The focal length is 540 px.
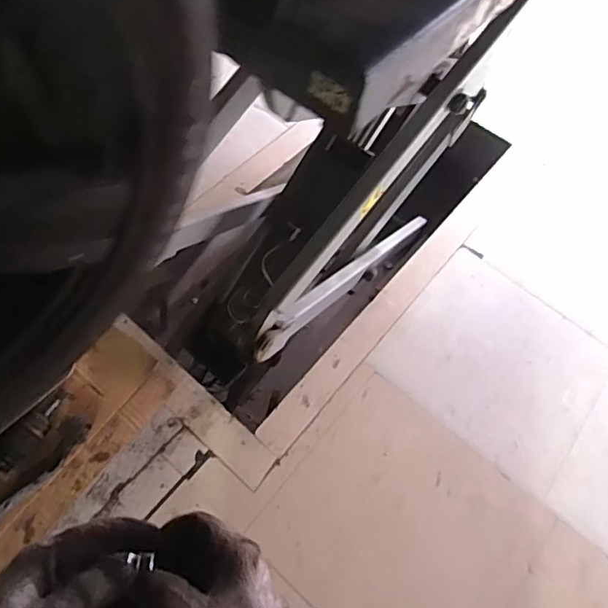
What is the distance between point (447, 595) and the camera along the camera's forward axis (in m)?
1.340

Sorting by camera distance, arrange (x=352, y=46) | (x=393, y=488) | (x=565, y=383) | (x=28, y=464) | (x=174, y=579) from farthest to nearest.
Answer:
(x=565, y=383)
(x=393, y=488)
(x=28, y=464)
(x=352, y=46)
(x=174, y=579)

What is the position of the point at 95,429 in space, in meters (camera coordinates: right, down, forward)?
(-0.544, 0.325, 1.395)

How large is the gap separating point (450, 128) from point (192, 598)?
1.548m

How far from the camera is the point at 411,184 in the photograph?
1.740 meters

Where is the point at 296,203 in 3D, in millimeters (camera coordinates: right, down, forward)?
(-24, -287, 1521)

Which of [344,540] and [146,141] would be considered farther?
[344,540]

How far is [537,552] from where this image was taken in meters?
1.386

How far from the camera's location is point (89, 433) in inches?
54.39

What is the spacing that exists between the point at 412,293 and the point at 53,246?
4.662 ft

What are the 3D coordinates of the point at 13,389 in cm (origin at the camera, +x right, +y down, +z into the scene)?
(-26.3, 7.7, 47.7)

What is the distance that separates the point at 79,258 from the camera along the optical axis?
0.409 metres

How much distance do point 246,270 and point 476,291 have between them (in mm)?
718

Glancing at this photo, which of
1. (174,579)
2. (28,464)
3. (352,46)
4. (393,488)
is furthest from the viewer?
(393,488)

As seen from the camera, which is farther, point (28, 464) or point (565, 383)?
point (565, 383)

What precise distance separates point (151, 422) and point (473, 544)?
2.774 ft

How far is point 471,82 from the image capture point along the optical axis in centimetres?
155.6

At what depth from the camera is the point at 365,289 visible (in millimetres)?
1972

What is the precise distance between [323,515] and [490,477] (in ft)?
1.408

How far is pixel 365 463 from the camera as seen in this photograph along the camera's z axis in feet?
4.799

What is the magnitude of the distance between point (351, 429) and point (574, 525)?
0.619 m

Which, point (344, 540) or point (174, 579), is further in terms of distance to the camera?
point (344, 540)

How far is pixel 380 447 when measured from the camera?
1.482 metres
